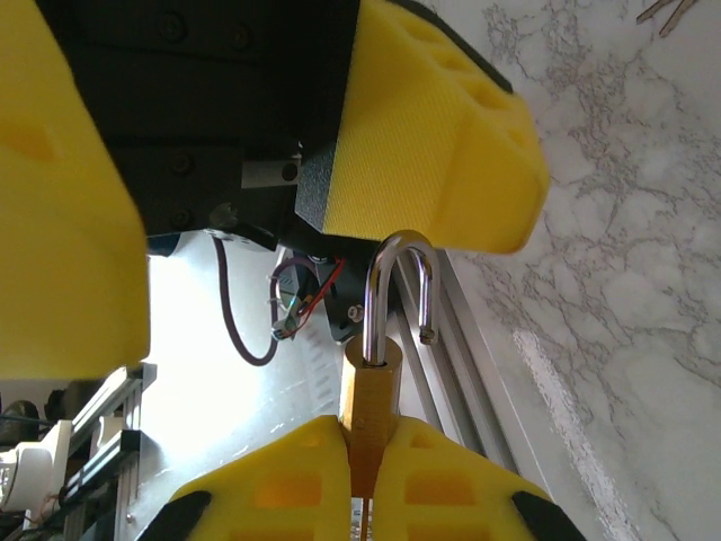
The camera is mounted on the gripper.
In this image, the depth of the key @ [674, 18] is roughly 236mm.
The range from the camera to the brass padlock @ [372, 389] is 76mm.
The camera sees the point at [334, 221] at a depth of 123mm.
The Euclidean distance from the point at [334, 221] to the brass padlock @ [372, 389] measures 58mm.
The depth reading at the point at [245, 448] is 434mm.
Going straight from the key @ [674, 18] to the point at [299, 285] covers 339mm.
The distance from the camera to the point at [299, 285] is 438mm.
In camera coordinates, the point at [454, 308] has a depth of 296mm.
